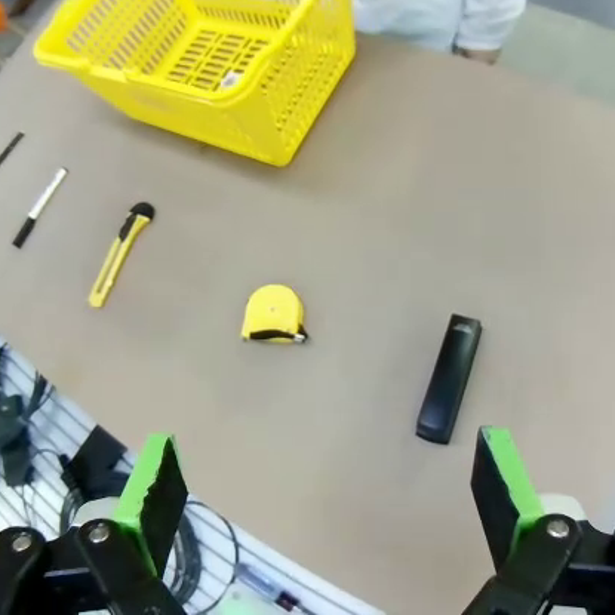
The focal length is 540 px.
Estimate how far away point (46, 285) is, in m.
0.658
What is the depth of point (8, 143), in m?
0.788
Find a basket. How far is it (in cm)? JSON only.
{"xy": [203, 28], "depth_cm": 73.9}
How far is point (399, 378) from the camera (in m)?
0.514
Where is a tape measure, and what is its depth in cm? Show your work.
Position in the image: (273, 314)
Edge pixels: (245, 314), (304, 314)
Size in pixels = 304 − 245 = 59 px
Real size ≈ 6.3 cm
Distance = focal length × real size / size in pixels = 540 × 6.3 / 59 = 57.7 cm
